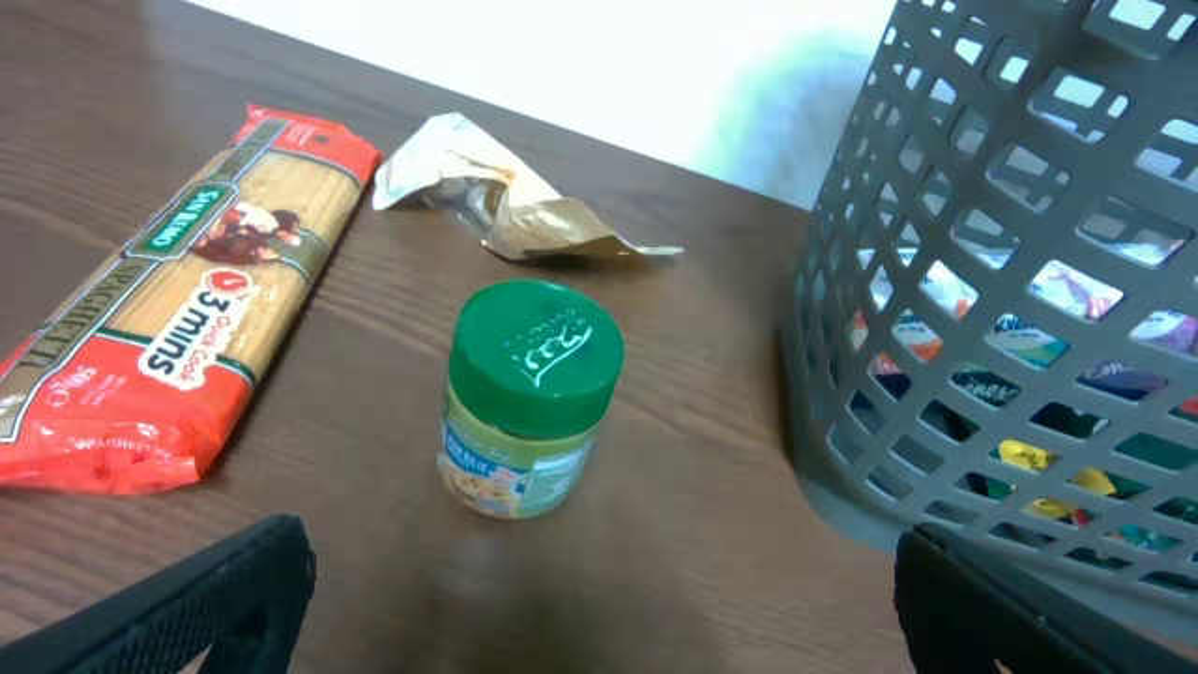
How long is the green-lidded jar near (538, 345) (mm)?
It's about 99 millimeters long.

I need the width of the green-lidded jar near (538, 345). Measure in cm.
That'd be about 5.8 centimeters.

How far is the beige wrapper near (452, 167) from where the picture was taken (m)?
The camera is 0.406 meters from the beige wrapper near (452, 167).

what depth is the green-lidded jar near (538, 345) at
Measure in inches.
I'd say 8.9 inches.

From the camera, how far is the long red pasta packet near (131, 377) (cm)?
Somewhere near 23.3 centimeters.

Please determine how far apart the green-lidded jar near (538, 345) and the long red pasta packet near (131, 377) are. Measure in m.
I'd say 0.159 meters.

